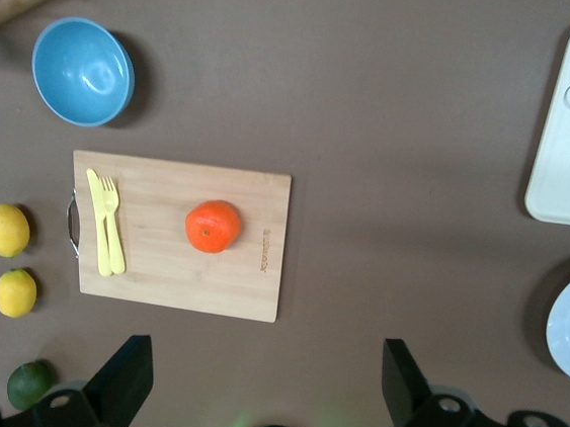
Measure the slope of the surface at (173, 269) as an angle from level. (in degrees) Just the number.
1

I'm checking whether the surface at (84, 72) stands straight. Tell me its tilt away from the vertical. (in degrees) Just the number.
72

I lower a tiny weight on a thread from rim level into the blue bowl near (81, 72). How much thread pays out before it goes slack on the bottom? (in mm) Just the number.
38

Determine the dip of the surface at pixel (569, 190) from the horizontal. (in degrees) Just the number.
1

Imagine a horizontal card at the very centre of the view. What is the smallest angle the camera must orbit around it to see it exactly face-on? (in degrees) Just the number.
16

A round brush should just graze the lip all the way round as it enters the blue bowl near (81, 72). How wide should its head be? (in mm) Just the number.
124

